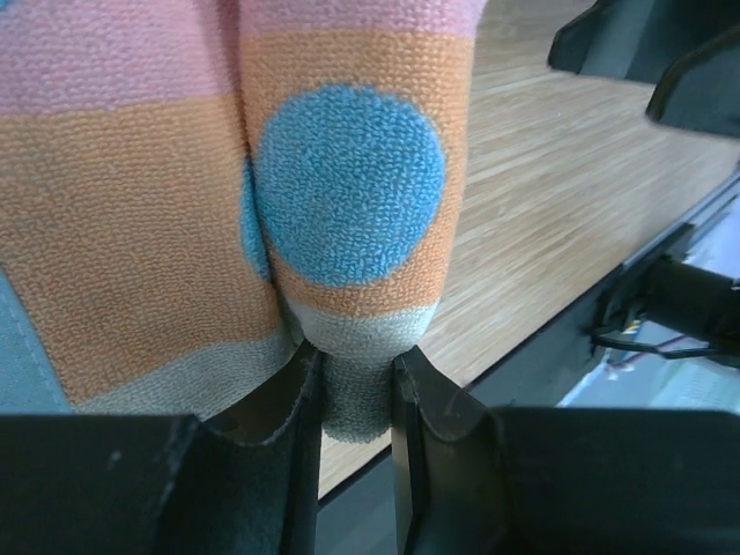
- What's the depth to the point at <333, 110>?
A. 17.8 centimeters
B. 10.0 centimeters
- B.
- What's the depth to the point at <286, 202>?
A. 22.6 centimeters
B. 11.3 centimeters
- B.
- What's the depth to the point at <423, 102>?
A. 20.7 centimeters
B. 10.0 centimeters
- B.
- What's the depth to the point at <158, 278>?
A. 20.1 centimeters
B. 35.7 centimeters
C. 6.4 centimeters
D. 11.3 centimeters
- D.
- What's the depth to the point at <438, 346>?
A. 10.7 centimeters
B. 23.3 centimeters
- B.
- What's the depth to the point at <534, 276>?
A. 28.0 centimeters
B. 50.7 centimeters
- A.
